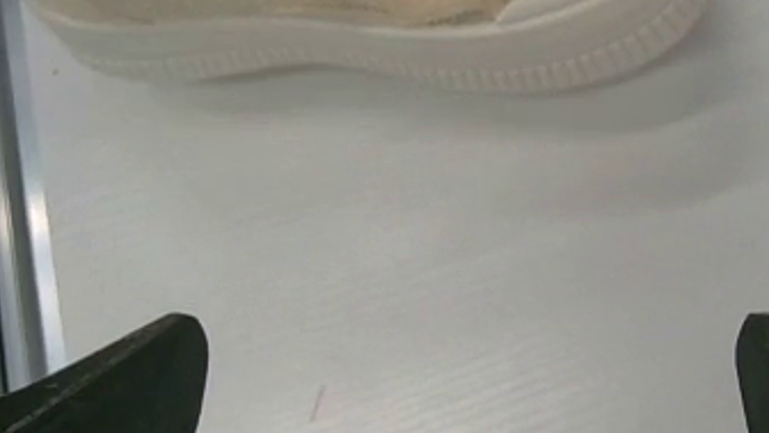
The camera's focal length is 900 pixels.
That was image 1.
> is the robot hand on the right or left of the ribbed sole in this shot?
left
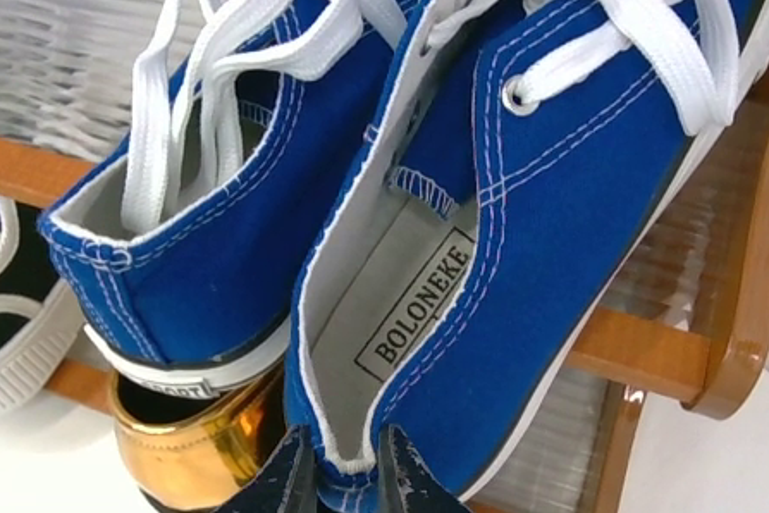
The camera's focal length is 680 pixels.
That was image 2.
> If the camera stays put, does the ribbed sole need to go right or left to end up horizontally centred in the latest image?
right
